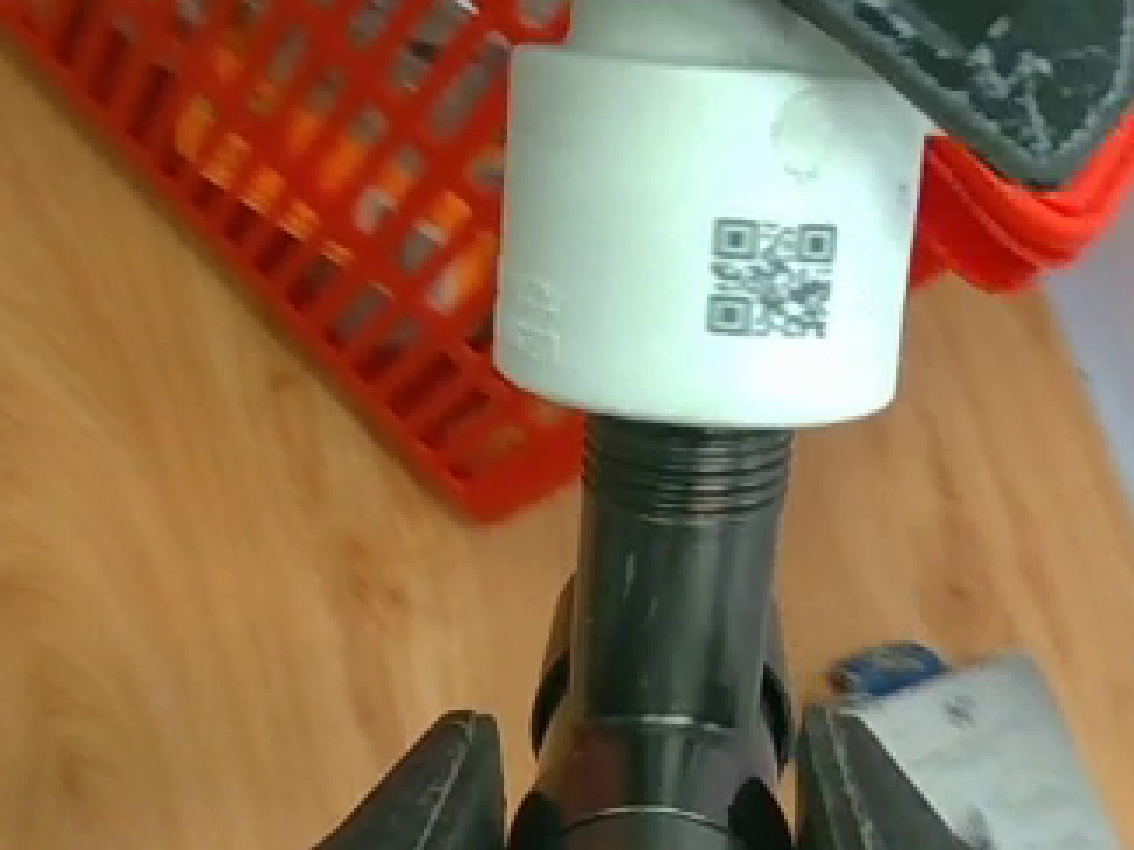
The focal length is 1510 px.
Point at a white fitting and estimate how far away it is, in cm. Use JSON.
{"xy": [715, 152], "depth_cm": 11.6}
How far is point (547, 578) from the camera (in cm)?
50.7
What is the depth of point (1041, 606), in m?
0.67
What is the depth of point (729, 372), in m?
0.12
